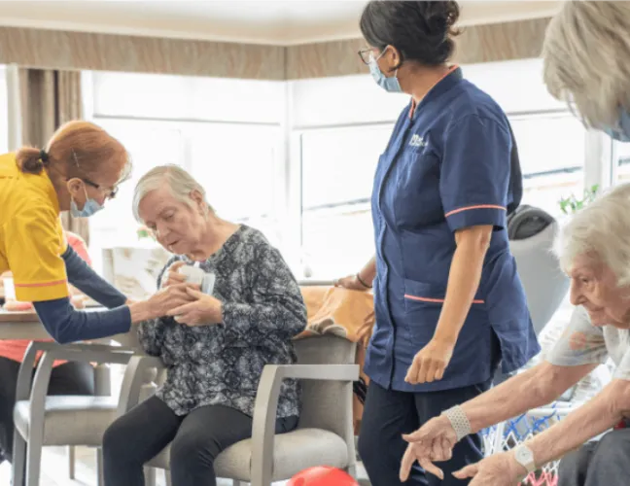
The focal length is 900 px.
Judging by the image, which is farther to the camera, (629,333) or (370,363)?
(370,363)

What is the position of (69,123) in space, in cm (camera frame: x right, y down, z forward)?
(-66, -32, 242)

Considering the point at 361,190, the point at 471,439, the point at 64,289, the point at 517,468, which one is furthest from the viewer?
the point at 361,190

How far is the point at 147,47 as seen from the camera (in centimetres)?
639

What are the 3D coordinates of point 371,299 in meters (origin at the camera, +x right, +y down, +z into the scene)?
(0.16, 0.16, 2.51)

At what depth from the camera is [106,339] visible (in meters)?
3.21

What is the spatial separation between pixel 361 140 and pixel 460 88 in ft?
15.9

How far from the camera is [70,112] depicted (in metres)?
6.06

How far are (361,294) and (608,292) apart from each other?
3.67ft

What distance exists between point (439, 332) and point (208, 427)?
79cm

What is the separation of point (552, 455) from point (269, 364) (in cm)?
93

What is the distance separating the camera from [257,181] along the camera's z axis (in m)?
6.99

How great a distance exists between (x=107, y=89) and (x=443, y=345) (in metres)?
5.15

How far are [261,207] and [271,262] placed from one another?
4633 mm

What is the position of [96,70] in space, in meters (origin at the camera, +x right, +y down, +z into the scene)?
(-1.50, -1.18, 6.21)

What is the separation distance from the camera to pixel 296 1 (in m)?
6.11

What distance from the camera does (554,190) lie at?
586cm

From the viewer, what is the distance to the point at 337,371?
92.4 inches

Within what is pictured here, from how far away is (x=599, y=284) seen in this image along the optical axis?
1470 mm

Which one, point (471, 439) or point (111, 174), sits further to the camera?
point (111, 174)

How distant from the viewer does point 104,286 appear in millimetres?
2766

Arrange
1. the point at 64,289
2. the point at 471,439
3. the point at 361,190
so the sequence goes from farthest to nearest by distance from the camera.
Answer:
the point at 361,190 → the point at 64,289 → the point at 471,439

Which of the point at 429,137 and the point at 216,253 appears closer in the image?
the point at 429,137
